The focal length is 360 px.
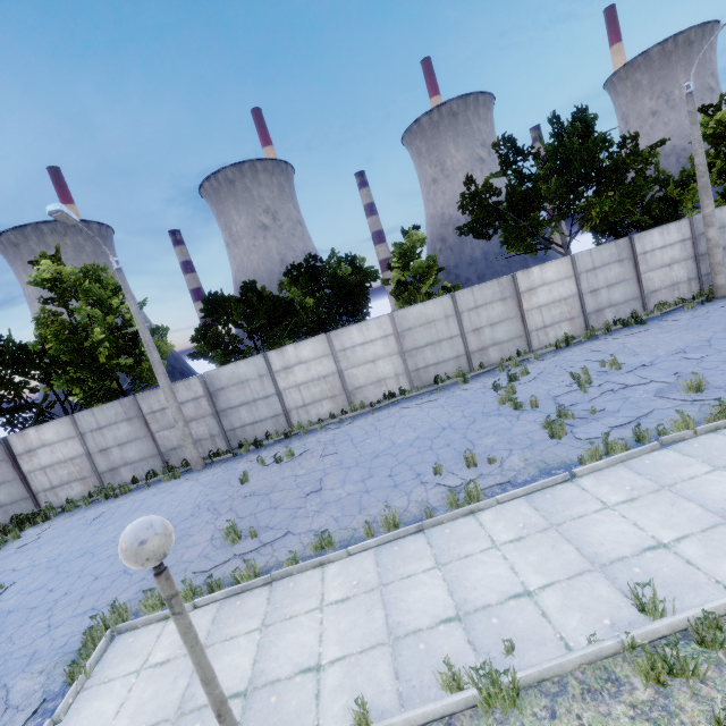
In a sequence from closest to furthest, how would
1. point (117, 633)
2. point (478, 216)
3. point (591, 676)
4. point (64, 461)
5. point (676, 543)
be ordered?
point (591, 676)
point (676, 543)
point (117, 633)
point (64, 461)
point (478, 216)

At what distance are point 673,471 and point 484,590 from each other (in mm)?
4117

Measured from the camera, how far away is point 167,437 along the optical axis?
630 inches

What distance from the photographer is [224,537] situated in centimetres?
870

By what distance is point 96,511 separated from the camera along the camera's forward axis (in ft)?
46.1

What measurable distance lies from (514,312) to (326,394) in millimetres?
9327

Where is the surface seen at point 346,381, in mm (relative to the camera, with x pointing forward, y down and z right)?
(16422, 847, -744)

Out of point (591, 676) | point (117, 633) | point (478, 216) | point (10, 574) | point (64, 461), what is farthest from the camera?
point (478, 216)

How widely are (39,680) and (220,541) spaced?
3484 mm

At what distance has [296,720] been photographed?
168 inches

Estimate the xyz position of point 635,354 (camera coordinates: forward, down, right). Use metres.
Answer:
(12.41, -0.29, 9.33)

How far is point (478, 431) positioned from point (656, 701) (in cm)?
708

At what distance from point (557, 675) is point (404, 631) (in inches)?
74.6

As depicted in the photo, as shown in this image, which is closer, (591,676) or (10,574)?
(591,676)

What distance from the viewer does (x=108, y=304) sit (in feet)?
57.0

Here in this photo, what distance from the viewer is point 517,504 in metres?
6.81

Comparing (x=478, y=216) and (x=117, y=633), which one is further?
(x=478, y=216)

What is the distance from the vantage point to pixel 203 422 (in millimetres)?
16031

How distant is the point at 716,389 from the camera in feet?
28.2

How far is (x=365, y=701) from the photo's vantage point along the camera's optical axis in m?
4.25

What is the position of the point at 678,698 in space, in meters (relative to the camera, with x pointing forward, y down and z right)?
(3.42, 3.15, 2.97)

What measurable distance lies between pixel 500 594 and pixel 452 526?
1733 millimetres
